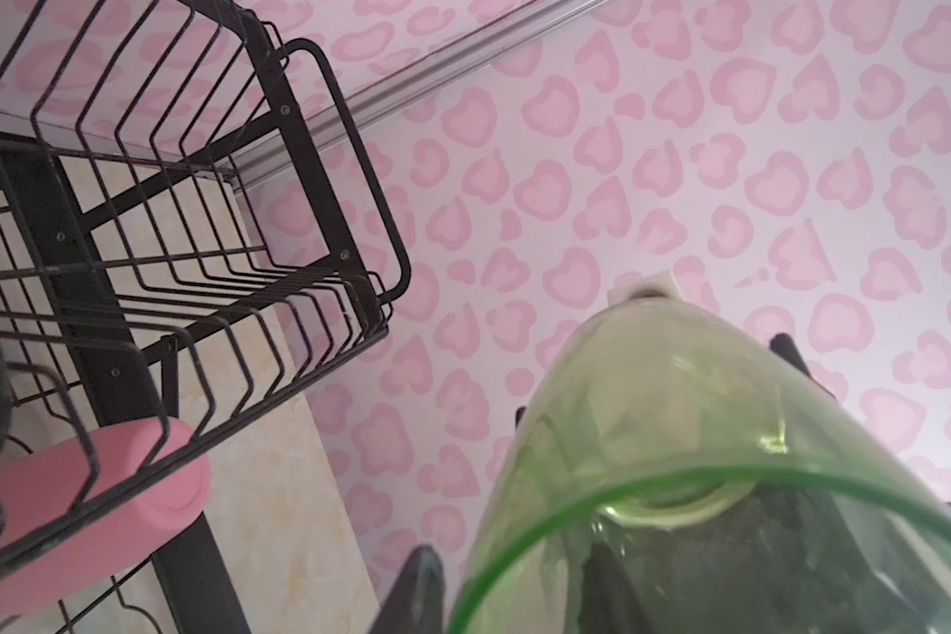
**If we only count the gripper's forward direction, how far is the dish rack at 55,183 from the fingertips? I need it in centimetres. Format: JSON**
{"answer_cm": 32.0}

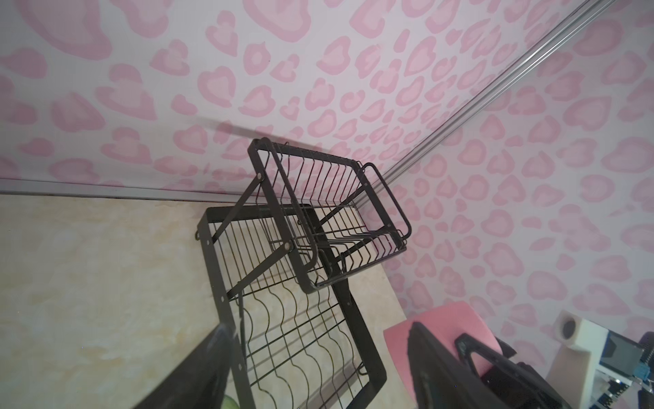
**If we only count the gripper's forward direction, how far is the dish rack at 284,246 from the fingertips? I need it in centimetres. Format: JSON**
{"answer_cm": 15.8}

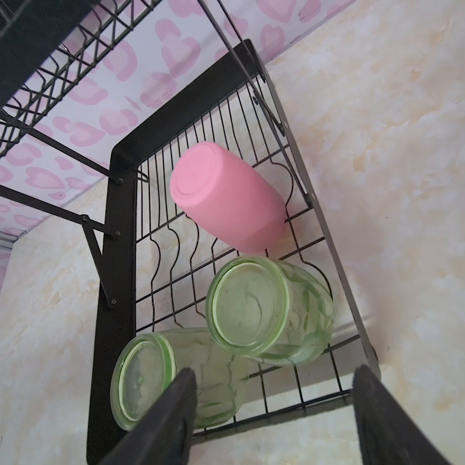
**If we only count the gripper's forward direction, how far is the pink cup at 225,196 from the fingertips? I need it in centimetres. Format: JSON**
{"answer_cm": 14.3}

